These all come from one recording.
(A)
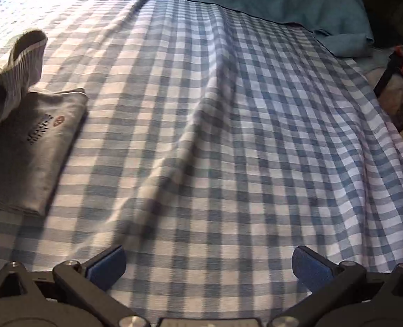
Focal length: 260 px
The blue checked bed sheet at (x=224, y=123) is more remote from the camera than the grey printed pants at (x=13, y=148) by 94mm.
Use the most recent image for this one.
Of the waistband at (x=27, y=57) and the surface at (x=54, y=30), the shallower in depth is the waistband at (x=27, y=57).
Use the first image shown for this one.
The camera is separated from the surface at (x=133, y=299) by 184mm.
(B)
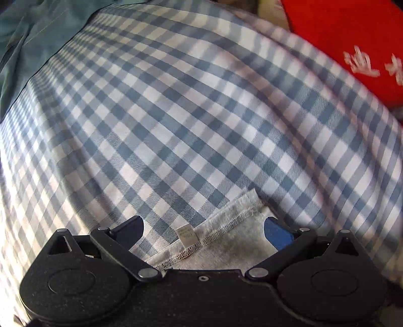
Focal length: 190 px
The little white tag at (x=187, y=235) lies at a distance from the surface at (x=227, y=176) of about 72mm.
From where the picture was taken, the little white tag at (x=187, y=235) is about 178mm away.
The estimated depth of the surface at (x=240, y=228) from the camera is 173mm.
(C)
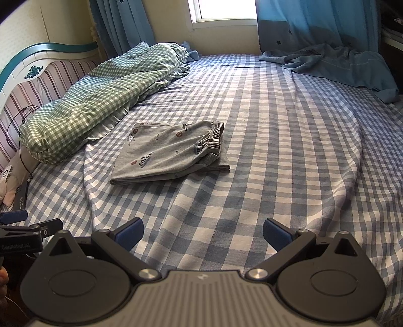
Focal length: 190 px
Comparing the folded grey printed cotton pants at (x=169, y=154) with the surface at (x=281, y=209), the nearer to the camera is the surface at (x=281, y=209).
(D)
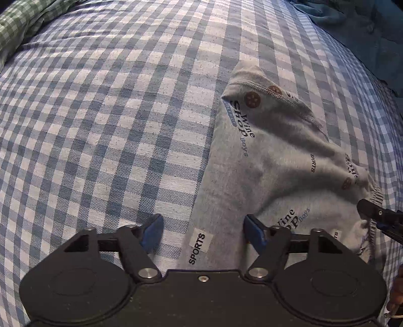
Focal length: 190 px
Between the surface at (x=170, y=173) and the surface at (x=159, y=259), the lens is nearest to the surface at (x=159, y=259).
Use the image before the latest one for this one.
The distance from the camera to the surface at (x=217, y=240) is 296mm.
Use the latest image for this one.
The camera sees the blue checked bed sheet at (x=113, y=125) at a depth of 175mm.
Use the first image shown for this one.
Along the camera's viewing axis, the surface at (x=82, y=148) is 270mm out.
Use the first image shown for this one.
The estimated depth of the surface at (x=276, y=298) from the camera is 203mm.
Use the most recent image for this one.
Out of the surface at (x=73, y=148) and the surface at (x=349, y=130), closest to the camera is the surface at (x=73, y=148).
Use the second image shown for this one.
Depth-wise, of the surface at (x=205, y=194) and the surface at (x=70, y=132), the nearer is the surface at (x=205, y=194).
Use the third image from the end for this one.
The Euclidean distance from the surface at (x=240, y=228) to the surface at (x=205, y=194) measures 49mm.
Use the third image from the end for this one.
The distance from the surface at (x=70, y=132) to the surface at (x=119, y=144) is 101mm.
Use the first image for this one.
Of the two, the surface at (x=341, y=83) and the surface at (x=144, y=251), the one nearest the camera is the surface at (x=144, y=251).
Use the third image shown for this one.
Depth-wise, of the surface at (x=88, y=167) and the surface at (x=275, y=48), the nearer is the surface at (x=88, y=167).
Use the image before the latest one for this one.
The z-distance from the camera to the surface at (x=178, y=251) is 289mm.
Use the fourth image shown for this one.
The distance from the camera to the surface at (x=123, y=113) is 180mm.
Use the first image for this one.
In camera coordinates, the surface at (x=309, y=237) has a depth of 253mm.
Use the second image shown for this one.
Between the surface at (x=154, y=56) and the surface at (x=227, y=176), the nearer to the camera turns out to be the surface at (x=227, y=176).
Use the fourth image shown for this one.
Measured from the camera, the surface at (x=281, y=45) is 281mm away.
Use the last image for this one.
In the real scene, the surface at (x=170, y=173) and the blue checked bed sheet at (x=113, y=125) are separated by 80mm, point to point.
